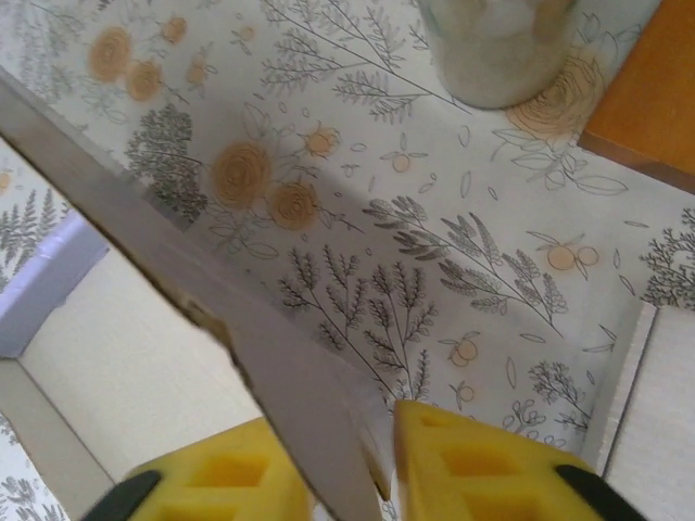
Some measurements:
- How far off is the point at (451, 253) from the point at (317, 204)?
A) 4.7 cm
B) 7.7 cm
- B
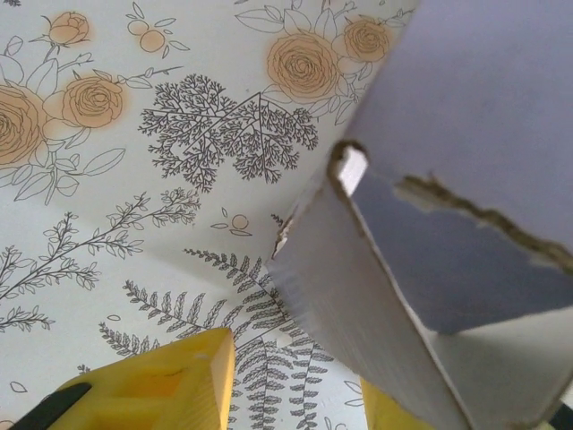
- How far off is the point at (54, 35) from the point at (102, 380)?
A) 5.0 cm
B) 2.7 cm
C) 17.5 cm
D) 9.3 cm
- C
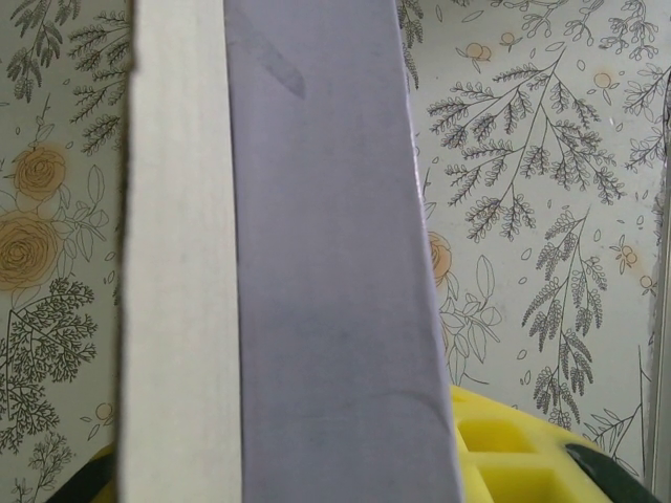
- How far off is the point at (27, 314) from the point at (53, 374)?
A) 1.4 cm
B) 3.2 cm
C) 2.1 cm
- B
